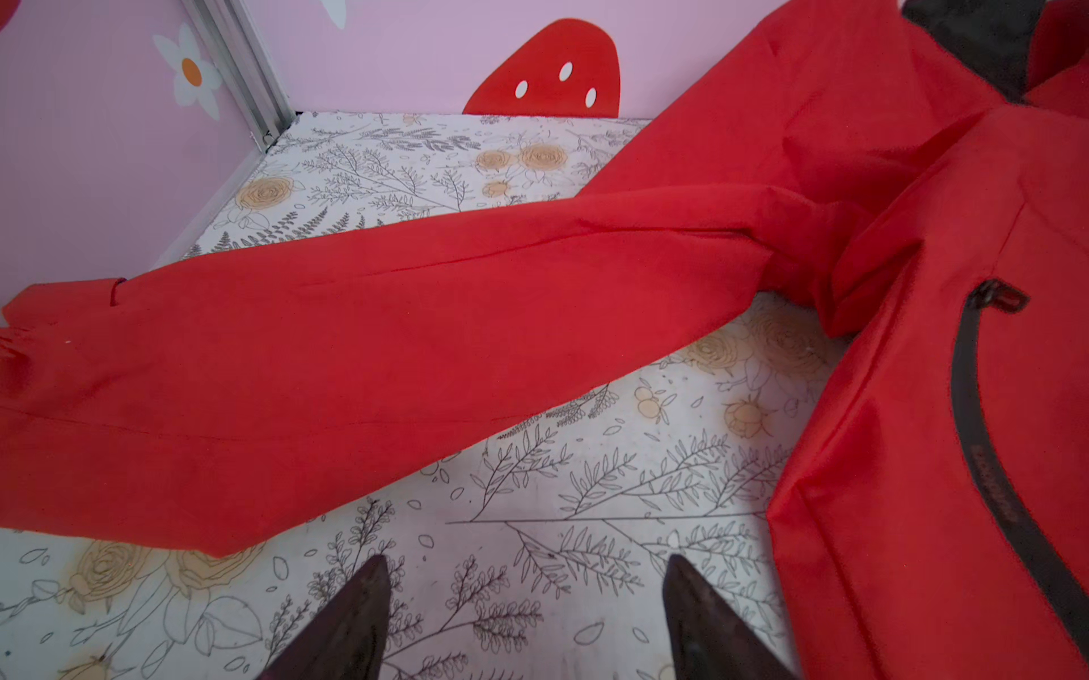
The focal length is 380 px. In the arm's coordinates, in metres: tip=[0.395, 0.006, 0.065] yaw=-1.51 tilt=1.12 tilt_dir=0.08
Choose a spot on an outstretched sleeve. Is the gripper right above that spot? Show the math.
Outstretched sleeve: pixel (352, 343)
Spot straight below the gripper: (541, 594)
Gap right in the image ~ -0.098 m
Gap up in the image ~ 0.105 m
Image right, in the arm's axes = (cos(yaw), sin(yaw)) = (cos(-1.51), sin(-1.51)) = (0.061, -0.998)
Image up, in the arm's axes = (-sin(yaw), cos(yaw)) = (0.998, 0.061)
Move = gap right * image right + gap up * image up = -0.098 * (0.061, -0.998) + 0.105 * (0.998, 0.061) = (0.099, 0.104) m
Target = tip + move = (0.395, 0.006) + (0.099, 0.104) = (0.494, 0.110) m
Distance to move = sqrt(0.099**2 + 0.104**2) = 0.144 m
Lined up (within 0.02 m)? 0.144 >= 0.02, so no
